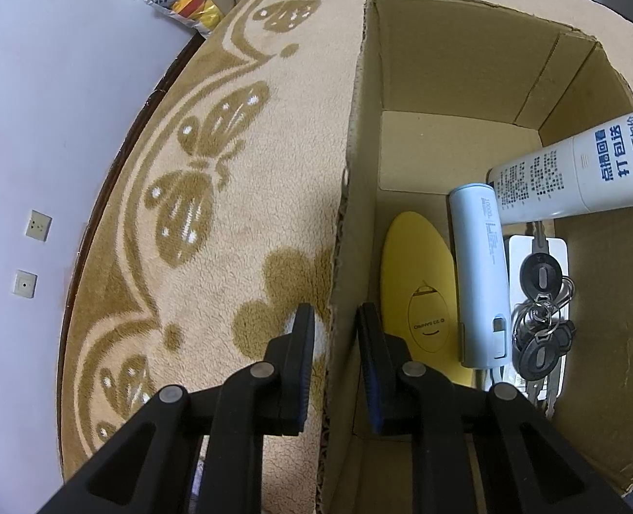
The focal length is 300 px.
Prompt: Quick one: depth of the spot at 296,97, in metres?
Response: 0.249

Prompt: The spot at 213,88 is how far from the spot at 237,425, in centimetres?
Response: 35.0

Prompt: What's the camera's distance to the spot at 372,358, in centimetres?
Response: 8.5

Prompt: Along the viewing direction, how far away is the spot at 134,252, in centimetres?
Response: 27.4

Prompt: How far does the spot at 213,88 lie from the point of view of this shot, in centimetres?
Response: 29.8

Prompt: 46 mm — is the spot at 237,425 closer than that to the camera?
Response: No

